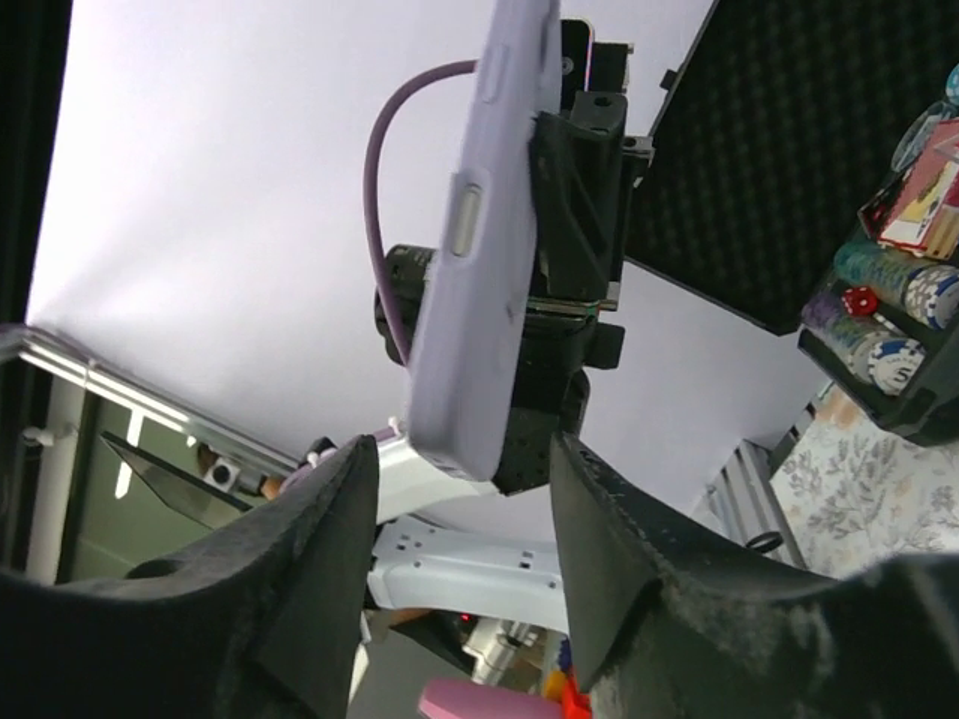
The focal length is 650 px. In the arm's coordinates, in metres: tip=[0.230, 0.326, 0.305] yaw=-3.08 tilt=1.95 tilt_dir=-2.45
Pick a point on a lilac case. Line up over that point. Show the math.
Lilac case: at (466, 343)
Spot straight below the gripper: (462, 446)
Error right in the image ~ 0.022 m
Error up in the image ~ -0.005 m, after correcting for the viewing angle (in raw pixels, the point is above the landing spot)
Image right, in the arm's axes = (cos(yaw), sin(yaw)) = (cos(-3.08), sin(-3.08)) = (-0.998, -0.062)
Image up, in the arm's axes = (-sin(yaw), cos(yaw)) = (0.062, -0.998)
Move = error right * image right + error up * image up = 0.022 * (-0.998, -0.062) + (-0.005) * (0.062, -0.998) = (-0.022, 0.004) m
Goal = tip + move = (0.230, 0.326) + (-0.022, 0.004) = (0.208, 0.330) m
Length of the move = sqrt((-0.022)**2 + 0.004**2) = 0.022 m
Lined up before moving (within 0.02 m)? 0.022 >= 0.02, so no
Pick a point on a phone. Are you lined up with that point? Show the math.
Phone: at (577, 29)
Spot straight below the gripper: (462, 446)
Error right in the image ~ 0.195 m
Error up in the image ~ 0.130 m
Image right, in the arm's axes = (cos(yaw), sin(yaw)) = (cos(-3.08), sin(-3.08)) = (-0.998, -0.062)
Image up, in the arm's axes = (-sin(yaw), cos(yaw)) = (0.062, -0.998)
Move = error right * image right + error up * image up = 0.195 * (-0.998, -0.062) + 0.130 * (0.062, -0.998) = (-0.187, -0.142) m
Goal = tip + move = (0.230, 0.326) + (-0.187, -0.142) = (0.043, 0.184) m
Length of the move = sqrt((-0.187)**2 + (-0.142)**2) = 0.235 m
Lined up (within 0.02 m)? 0.235 >= 0.02, so no
